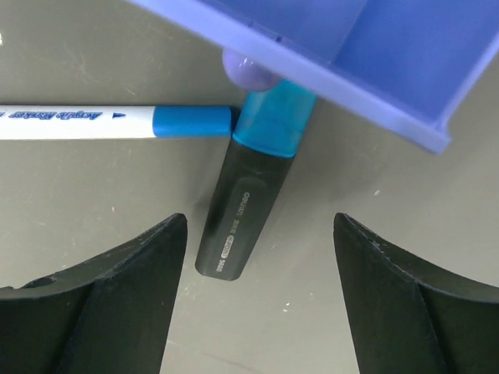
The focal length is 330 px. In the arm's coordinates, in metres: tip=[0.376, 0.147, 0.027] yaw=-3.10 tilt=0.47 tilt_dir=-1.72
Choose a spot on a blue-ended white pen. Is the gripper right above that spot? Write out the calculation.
Blue-ended white pen: at (39, 122)
Spot straight below the gripper: (259, 220)
Gap right in the image ≈ -0.084 m
Gap up in the image ≈ 0.047 m
Image right, in the arm's axes = (cos(yaw), sin(yaw)) = (cos(-3.10), sin(-3.10)) = (-0.999, -0.042)
Image up, in the arm's axes = (-sin(yaw), cos(yaw)) = (0.042, -0.999)
Move = gap right × image right + gap up × image up = -0.084 × (-0.999, -0.042) + 0.047 × (0.042, -0.999) = (0.086, -0.043) m
New position = tip + move = (0.376, 0.147) + (0.086, -0.043) = (0.462, 0.104) m
Length of the move = √(0.086² + (-0.043)²) = 0.096 m
Lined up (within 0.02 m)? 0.096 ≥ 0.02, so no
